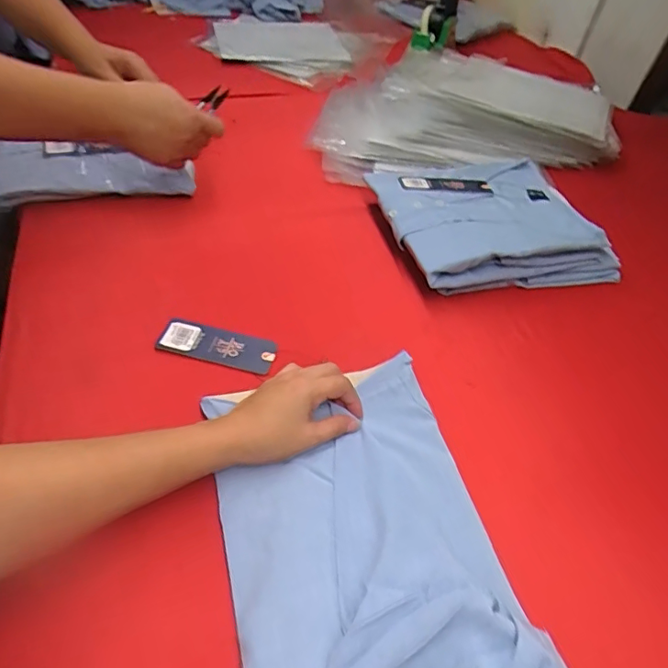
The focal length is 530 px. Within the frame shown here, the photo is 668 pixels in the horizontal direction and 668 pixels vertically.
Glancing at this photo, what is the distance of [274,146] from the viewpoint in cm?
103.7

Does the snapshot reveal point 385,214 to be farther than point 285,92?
No

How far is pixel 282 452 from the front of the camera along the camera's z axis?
1.468ft

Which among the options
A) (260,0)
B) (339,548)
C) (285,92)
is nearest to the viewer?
(339,548)

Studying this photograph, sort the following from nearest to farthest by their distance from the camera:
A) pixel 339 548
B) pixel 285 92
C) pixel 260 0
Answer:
pixel 339 548 < pixel 285 92 < pixel 260 0

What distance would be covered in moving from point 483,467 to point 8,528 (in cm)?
40.4

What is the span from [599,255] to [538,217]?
8.9 cm

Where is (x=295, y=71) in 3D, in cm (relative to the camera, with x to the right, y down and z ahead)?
(-7.6, -51.4, 102.8)

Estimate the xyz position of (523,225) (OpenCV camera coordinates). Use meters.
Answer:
(0.237, -0.136, 0.656)

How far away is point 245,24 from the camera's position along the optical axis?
1229 mm

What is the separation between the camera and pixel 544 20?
3.983 ft

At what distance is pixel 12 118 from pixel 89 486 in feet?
1.36

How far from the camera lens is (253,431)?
430 mm

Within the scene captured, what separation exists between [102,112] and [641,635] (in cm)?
76.0

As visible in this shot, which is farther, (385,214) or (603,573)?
(385,214)

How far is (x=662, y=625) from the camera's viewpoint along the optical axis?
0.45 m

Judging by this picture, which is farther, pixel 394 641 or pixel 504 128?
pixel 504 128

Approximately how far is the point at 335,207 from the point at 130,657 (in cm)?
53.9

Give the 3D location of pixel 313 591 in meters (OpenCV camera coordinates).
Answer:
(-0.015, 0.182, 0.371)

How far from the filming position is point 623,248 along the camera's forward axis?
2.328ft

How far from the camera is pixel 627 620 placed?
0.45m

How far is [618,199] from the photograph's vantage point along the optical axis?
2.612 ft

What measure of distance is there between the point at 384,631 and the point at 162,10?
4.077 ft
